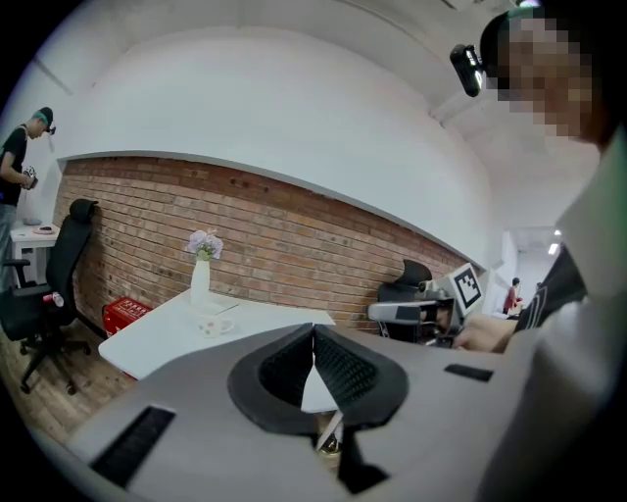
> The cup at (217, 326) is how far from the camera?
0.399 metres
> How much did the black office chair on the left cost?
Can't tell from the photo
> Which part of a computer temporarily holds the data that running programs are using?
RAM (memory)
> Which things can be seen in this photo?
Vase with flowers, cup, white table, office chairs, red crate, people, black-and-white marker, gripper
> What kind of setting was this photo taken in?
It is an indoor room that looks like an office or workspace, with a wall that is part brick and part white.
